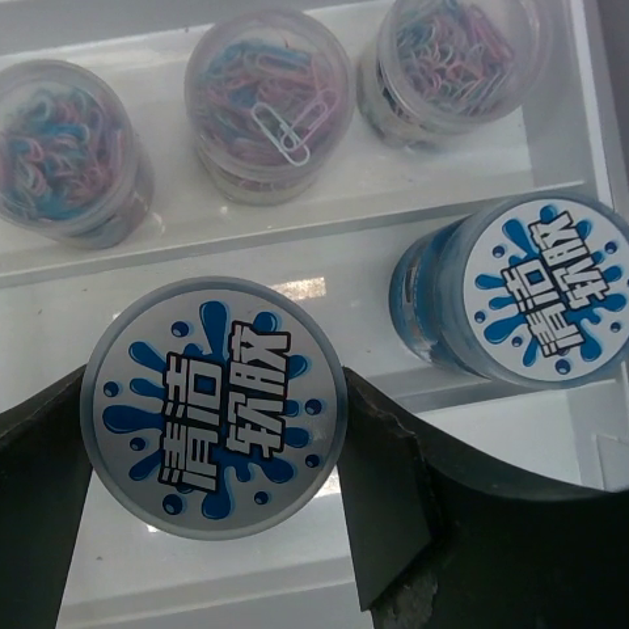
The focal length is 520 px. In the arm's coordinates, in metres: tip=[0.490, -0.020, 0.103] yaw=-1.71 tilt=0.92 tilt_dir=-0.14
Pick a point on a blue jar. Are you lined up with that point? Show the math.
Blue jar: pixel (526, 294)
Spot straight below the gripper: (218, 379)
Gap right in the image ≈ 0.097 m
Gap up in the image ≈ 0.027 m
Image right, in the arm's axes = (cos(yaw), sin(yaw)) = (cos(-1.71), sin(-1.71)) = (-0.139, -0.990)
Image up, in the arm's axes = (-sin(yaw), cos(yaw)) = (0.990, -0.139)
Move = gap right × image right + gap up × image up = 0.097 × (-0.139, -0.990) + 0.027 × (0.990, -0.139) = (0.013, -0.100) m
Target = tip + move = (0.490, -0.020) + (0.013, -0.100) = (0.503, -0.120) m
Distance to move = √(0.013² + (-0.100)²) = 0.101 m
Lined up (within 0.02 m)? 0.101 ≥ 0.02, so no
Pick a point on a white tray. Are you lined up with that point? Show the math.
White tray: pixel (17, 308)
Spot straight below the gripper: (218, 379)
Gap right in the image ≈ -0.092 m
Gap up in the image ≈ 0.024 m
Image right, in the arm's axes = (cos(yaw), sin(yaw)) = (cos(-1.71), sin(-1.71)) = (-0.139, -0.990)
Image up, in the arm's axes = (-sin(yaw), cos(yaw)) = (0.990, -0.139)
Move = gap right × image right + gap up × image up = -0.092 × (-0.139, -0.990) + 0.024 × (0.990, -0.139) = (0.037, 0.088) m
Target = tip + move = (0.490, -0.020) + (0.037, 0.088) = (0.527, 0.068) m
Distance to move = √(0.037² + 0.088²) = 0.095 m
Lined up (within 0.02 m)? 0.095 ≥ 0.02, so no
